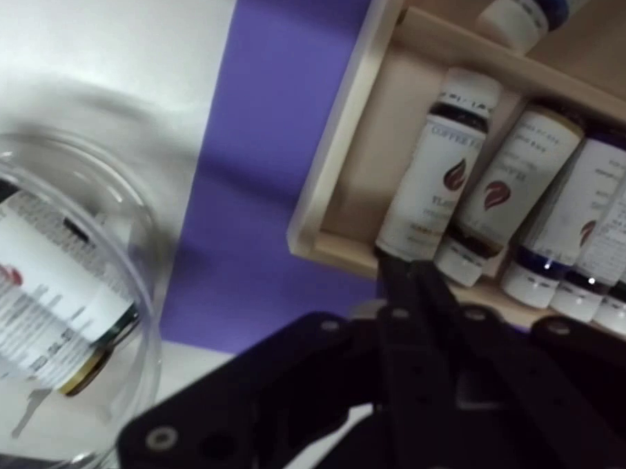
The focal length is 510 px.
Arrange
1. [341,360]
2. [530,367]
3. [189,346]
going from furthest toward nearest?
[189,346] → [341,360] → [530,367]

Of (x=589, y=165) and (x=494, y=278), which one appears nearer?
(x=589, y=165)

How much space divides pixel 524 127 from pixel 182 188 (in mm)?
140

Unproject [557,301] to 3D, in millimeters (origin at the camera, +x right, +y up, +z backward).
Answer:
(107, -29, -220)

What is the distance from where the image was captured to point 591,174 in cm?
20.5

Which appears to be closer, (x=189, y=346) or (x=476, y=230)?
(x=476, y=230)

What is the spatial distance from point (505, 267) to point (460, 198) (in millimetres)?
40

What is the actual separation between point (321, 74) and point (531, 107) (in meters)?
0.09

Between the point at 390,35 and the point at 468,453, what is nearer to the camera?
the point at 468,453

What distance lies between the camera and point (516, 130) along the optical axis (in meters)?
0.20

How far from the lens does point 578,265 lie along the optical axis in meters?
0.21

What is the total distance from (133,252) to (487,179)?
5.72 inches

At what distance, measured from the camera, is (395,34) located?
189 millimetres

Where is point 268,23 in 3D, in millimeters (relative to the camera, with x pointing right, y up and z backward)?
(-17, 79, -190)

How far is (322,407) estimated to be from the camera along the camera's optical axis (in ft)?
0.40

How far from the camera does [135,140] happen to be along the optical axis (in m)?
0.20

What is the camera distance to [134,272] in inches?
7.12

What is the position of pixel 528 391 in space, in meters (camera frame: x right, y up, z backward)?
(0.039, -0.029, -0.091)

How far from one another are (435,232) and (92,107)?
140 mm

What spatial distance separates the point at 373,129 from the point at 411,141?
0.02 meters

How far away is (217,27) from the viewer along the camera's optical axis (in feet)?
0.62

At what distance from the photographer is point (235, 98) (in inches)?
7.76

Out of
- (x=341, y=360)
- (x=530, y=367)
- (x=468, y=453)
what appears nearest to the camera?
(x=468, y=453)
